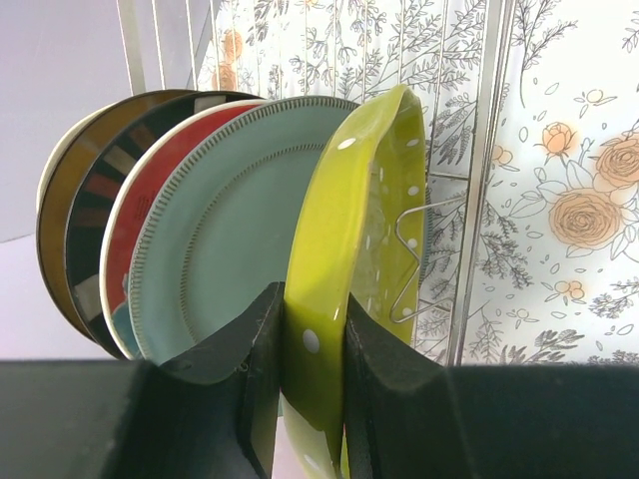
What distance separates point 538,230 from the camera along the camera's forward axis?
274 mm

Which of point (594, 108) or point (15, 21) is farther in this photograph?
point (15, 21)

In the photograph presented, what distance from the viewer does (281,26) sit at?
351mm

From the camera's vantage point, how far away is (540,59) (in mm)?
240

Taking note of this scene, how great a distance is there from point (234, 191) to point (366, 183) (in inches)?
4.42

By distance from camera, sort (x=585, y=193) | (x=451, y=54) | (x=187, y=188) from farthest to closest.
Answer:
(x=451, y=54)
(x=585, y=193)
(x=187, y=188)

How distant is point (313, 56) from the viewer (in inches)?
13.43

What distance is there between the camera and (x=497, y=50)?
252mm

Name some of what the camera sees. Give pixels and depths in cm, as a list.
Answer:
- grey-teal plate (220,249): 23.2 cm
- dark-rimmed plate (95,200): 23.7 cm
- lime-green dotted plate (359,220): 12.6 cm
- teal-red plate (125,239): 22.2 cm

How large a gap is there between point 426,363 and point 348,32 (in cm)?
30.6

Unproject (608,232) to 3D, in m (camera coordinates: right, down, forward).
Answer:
(0.191, -0.007, 0.248)

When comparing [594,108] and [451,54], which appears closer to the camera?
[594,108]

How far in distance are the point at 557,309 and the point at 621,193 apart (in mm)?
92

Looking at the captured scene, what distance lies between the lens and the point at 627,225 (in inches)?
9.49

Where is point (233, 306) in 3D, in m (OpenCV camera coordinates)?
(-0.050, 0.040, 0.248)

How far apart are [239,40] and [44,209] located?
24.8 centimetres

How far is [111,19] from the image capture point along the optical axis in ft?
1.195

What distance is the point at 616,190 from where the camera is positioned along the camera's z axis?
9.39 inches
